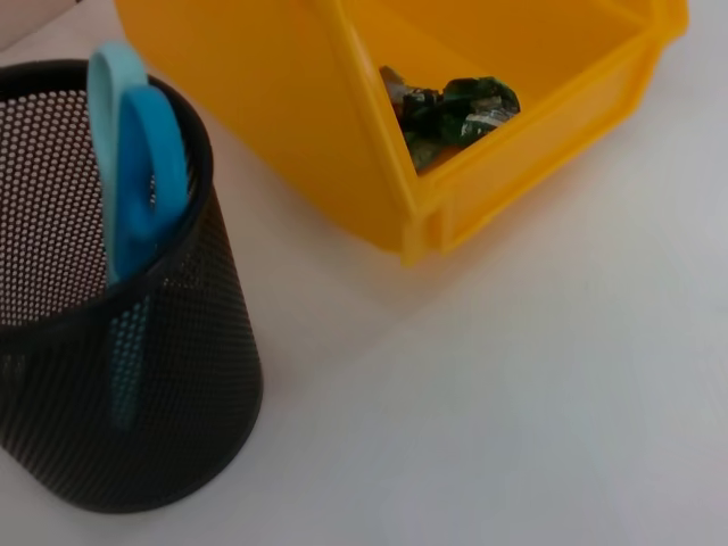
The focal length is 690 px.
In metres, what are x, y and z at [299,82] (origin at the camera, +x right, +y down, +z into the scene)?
(-0.018, -0.061, 0.220)

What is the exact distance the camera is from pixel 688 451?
0.219 metres

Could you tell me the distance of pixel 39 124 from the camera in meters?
0.185

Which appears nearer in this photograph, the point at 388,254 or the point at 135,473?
the point at 135,473

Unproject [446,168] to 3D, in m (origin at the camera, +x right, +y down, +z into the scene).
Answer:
(0.027, -0.033, 0.209)

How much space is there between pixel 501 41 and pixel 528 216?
0.084 m

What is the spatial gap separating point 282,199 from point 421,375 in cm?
9.7

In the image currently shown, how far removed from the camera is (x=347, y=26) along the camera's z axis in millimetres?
176

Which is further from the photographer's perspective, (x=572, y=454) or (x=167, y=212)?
(x=572, y=454)

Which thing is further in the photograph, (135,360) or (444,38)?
(444,38)

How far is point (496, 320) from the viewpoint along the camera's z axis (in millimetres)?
249

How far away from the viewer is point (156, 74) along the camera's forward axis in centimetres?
33.1

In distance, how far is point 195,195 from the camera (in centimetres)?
14.6

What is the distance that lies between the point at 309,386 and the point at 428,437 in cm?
4.3

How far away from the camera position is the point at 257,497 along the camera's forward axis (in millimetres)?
212

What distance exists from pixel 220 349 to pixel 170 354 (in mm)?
22

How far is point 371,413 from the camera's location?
22.8 centimetres

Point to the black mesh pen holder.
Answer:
(138, 388)
